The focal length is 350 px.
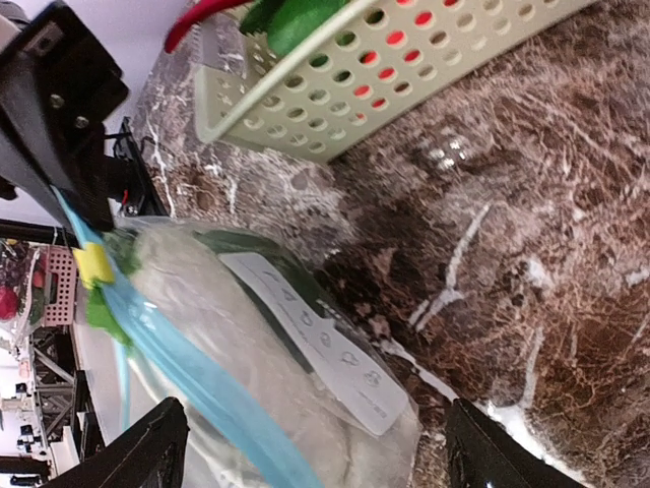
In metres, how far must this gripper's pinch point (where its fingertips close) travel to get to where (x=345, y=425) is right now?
0.011

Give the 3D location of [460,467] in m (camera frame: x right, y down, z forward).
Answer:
(0.041, 0.063, 0.079)

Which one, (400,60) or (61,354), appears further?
(61,354)

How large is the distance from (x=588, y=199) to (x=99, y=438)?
0.826m

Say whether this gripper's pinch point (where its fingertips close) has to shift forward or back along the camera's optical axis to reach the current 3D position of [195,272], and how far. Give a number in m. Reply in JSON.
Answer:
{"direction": "forward", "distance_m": 0.020}

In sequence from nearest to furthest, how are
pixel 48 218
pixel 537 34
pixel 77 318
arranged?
pixel 537 34 < pixel 48 218 < pixel 77 318

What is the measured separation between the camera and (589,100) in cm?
11.4

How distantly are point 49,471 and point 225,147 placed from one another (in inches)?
36.83

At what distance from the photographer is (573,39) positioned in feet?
0.386

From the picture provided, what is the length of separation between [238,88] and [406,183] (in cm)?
11.3

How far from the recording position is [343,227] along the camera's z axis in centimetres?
20.1

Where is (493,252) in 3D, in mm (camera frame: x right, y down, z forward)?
(80, 4, 143)

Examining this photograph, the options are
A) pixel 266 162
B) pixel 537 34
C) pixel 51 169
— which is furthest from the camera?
pixel 266 162

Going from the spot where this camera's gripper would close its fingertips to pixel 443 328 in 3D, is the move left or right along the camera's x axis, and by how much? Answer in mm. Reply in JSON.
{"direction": "right", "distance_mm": 60}

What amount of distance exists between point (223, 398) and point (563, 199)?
0.148 metres

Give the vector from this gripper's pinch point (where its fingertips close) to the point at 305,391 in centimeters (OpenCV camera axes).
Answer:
(-0.3, -0.8, 0.5)

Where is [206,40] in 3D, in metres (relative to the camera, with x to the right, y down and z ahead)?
(-0.070, -0.131, 0.189)

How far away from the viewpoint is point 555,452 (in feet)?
0.354

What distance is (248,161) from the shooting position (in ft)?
0.897

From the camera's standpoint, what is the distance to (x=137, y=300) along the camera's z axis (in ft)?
0.328

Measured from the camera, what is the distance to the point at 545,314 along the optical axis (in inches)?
4.85

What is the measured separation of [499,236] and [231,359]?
0.122 metres

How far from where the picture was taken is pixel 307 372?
4.11 inches

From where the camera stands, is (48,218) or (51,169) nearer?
(51,169)

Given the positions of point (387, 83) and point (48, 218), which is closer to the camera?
point (387, 83)

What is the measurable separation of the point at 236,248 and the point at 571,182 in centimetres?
14.7

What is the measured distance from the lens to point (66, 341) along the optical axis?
124.49 inches
